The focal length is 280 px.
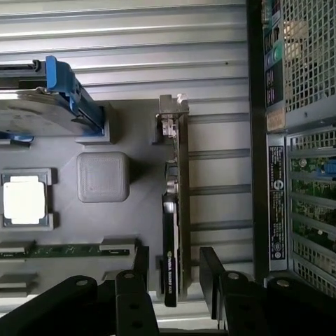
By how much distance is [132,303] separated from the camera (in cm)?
8.5

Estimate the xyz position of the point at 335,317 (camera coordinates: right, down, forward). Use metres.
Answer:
(0.048, 0.043, 0.081)

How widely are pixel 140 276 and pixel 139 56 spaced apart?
256 millimetres

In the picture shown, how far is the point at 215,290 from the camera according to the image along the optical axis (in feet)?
0.372

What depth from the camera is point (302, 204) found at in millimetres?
260

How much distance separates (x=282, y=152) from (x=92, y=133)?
195mm

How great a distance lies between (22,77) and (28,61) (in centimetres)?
18.4

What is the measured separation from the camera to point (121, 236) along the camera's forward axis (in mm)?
294

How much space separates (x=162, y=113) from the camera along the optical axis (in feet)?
0.580

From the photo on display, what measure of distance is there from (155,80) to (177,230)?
16.8 cm

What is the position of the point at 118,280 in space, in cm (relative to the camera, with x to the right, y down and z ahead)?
(-1.8, 4.2, 10.0)

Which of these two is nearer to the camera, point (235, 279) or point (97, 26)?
point (235, 279)

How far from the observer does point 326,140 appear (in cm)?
21.1

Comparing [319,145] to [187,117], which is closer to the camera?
[319,145]

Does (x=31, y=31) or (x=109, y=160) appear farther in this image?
(x=31, y=31)

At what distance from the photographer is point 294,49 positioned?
0.754 ft

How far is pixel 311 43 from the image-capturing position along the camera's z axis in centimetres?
20.9
